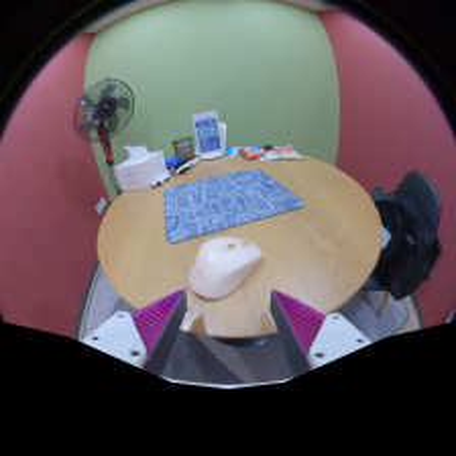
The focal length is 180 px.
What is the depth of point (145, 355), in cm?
6.3
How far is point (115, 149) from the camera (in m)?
1.244
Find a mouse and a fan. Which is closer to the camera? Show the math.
Mouse: at (222, 263), depth ≈ 21.7 cm
Fan: at (106, 106), depth ≈ 64.1 cm
Comparison: 21.7 < 64.1
Closer to the camera: mouse
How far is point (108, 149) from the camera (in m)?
0.902
